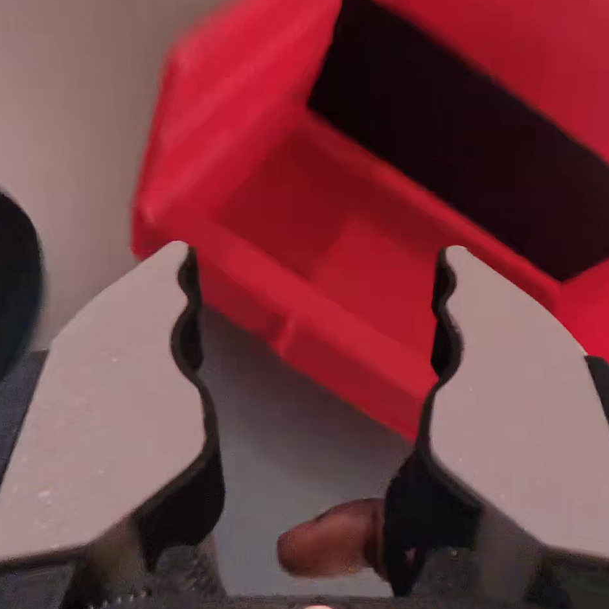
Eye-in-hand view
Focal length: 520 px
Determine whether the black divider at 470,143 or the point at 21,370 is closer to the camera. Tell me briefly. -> Should be the point at 21,370.
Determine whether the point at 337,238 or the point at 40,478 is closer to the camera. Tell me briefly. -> Should be the point at 40,478.
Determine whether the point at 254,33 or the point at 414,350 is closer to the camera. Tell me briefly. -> Should be the point at 254,33.
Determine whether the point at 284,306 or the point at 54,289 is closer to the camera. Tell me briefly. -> Should be the point at 284,306.
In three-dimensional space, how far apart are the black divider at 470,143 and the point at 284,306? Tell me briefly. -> About 15.4 cm apart.
